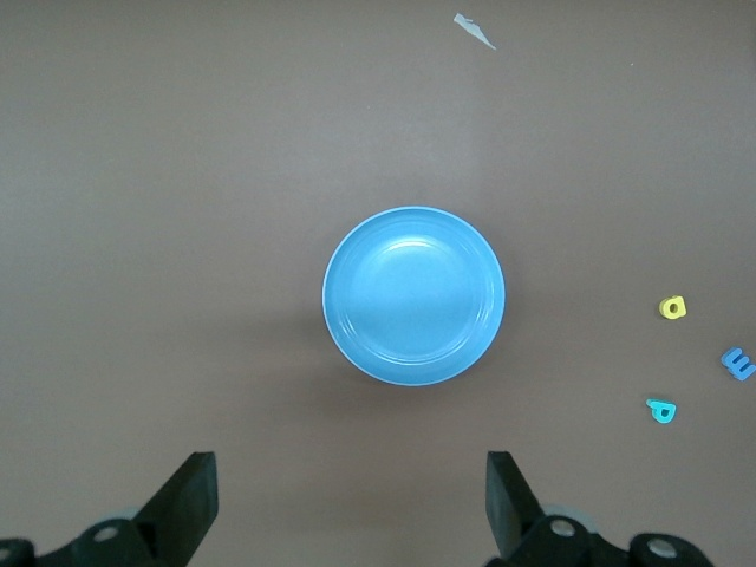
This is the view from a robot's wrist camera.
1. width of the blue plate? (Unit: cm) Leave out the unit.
19.7
